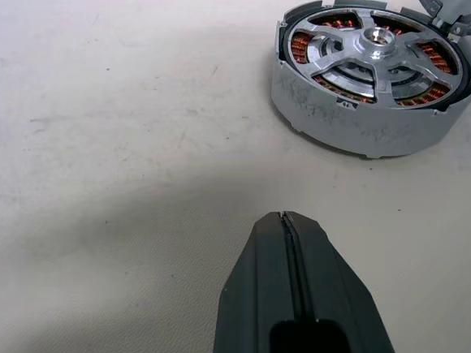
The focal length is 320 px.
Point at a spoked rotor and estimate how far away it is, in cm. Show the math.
Position in the image: (373, 49)
Endpoints: (289, 32), (461, 81)
Span in the image = √((461 − 289)² + (81 − 32)²) = 179 px
Real span ≈ 8.0 cm
Depth = focal length × real span ÷ span in the image = 320 × 8.0 ÷ 179 = 14.3 cm
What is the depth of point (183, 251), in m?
0.109
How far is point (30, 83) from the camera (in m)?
0.156
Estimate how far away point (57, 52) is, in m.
0.173
